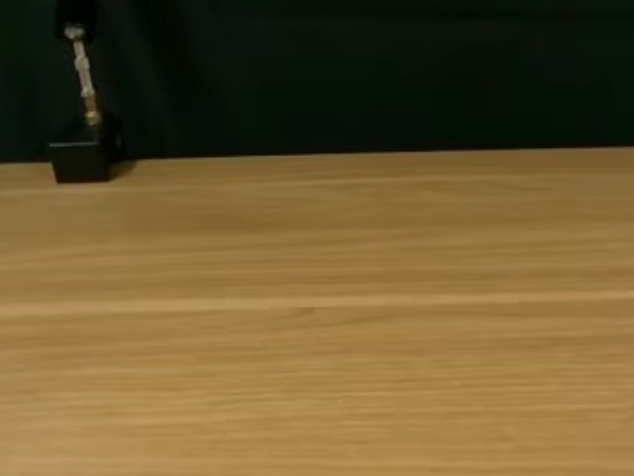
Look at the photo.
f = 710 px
Question: I want to know how far the spot at pixel (x=165, y=86) is from the camera. (Unit: cm) Just the number.
Answer: 71.9

Question: So how far is the spot at pixel (x=220, y=302) from the spot at pixel (x=74, y=447), in cm? Just the number.
Answer: 12.7

Question: Guess how far the spot at pixel (x=404, y=129) is from the lens. (Unit: cm) Just the number.
Answer: 71.7

